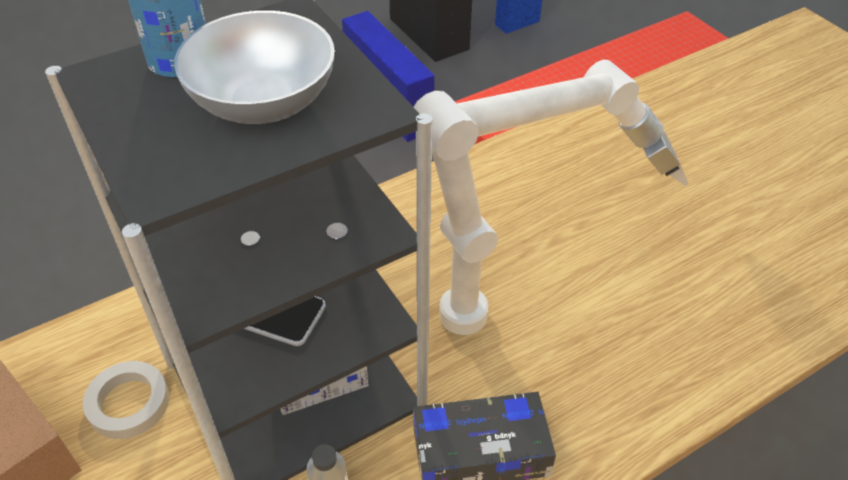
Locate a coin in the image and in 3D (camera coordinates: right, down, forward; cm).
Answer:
[337,231], at (-9.8, -1.0, 91.3)

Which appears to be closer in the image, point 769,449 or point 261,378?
point 261,378

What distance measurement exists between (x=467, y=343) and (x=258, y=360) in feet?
1.206

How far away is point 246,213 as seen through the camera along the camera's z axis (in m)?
0.934

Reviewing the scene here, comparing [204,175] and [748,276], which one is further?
[748,276]

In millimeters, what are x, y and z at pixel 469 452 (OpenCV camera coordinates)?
(60, 279, 1062)

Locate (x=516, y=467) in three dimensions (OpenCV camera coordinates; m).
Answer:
(0.122, 0.301, 1.070)

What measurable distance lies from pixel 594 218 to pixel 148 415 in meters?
0.803

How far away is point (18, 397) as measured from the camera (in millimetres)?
1072

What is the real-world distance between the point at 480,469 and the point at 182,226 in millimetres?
491

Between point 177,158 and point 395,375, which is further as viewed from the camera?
point 395,375

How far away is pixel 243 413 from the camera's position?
0.958 meters

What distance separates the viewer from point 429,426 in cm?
108.7

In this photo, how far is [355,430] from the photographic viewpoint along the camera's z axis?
1139 mm

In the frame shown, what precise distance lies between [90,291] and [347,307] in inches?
61.01

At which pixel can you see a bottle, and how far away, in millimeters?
(326, 464), 998 millimeters

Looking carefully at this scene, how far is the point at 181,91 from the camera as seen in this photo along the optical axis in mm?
803

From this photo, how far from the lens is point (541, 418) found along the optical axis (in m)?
1.096

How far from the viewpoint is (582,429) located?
1.154m
